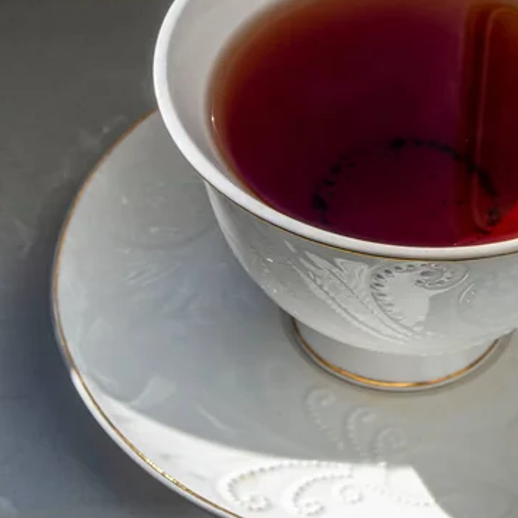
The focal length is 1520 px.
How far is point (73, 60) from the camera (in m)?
0.384
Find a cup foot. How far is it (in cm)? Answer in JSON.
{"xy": [389, 363], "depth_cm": 30.0}
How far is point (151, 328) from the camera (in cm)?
30.3
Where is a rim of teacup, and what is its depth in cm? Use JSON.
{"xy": [388, 248], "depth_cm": 25.1}
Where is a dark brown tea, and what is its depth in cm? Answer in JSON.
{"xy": [414, 109], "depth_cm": 33.7}
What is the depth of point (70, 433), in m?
0.308
